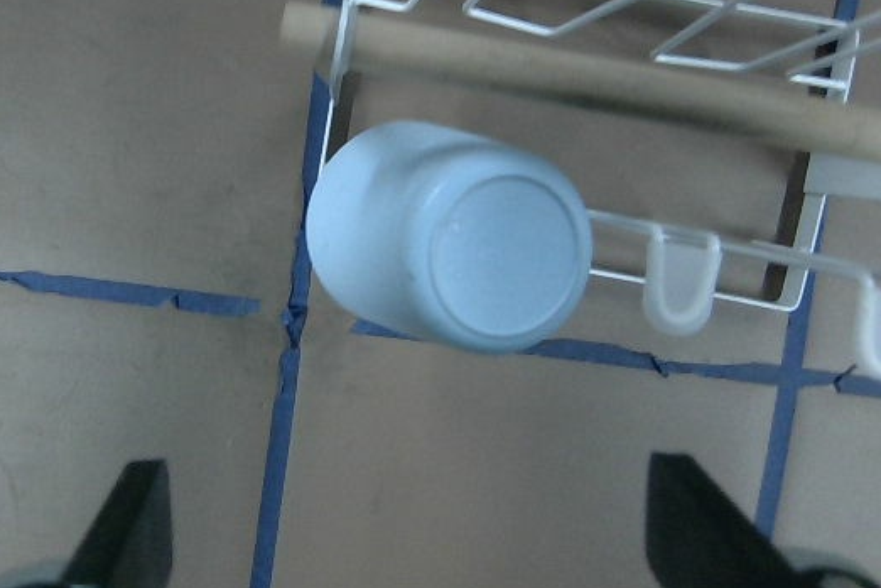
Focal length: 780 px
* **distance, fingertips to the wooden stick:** 12 centimetres
